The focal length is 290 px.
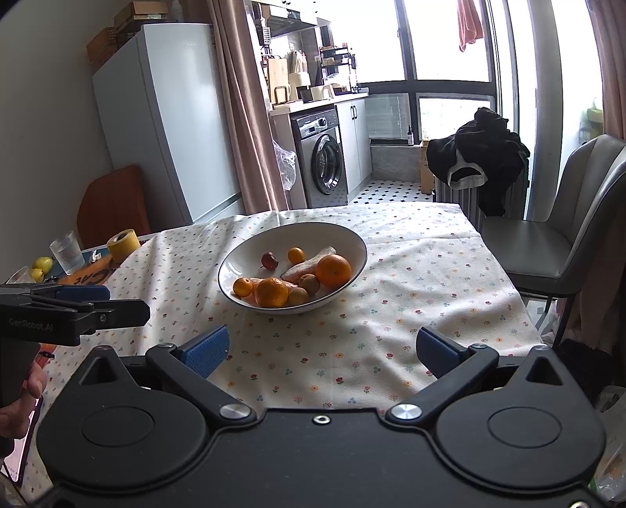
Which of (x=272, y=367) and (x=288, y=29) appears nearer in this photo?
(x=272, y=367)

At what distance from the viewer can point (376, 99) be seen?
2593 mm

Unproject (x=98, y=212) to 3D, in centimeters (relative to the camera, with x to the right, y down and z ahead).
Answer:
(-102.9, -20.9, 104.5)

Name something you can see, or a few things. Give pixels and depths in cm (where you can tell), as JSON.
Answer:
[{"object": "glass", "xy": [67, 257]}, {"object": "white bowl", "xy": [250, 254], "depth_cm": 45.3}, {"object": "mandarin", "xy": [272, 292], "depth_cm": 33.2}, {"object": "dark red fruit", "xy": [269, 260], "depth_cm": 43.3}, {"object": "grey chair", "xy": [567, 242], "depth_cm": 83.6}, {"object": "yellow tape roll", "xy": [123, 244], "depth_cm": 56.6}]

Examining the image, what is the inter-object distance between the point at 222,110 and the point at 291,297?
116.6 cm

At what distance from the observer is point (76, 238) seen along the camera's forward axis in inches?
42.00

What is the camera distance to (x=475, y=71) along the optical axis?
1.971 m

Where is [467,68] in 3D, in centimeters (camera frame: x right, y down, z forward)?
(132.7, -171.7, 199.5)

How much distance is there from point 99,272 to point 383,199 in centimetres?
228.1

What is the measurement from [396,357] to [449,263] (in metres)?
0.185

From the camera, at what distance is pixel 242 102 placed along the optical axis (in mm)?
1172

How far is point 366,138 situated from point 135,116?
2235 mm

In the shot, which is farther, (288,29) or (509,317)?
(288,29)

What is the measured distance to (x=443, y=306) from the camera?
325 mm

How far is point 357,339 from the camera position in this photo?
0.306m

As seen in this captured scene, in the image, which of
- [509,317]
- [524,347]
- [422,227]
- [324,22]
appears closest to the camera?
[524,347]

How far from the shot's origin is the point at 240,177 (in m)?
1.313

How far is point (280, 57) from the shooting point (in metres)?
1.559
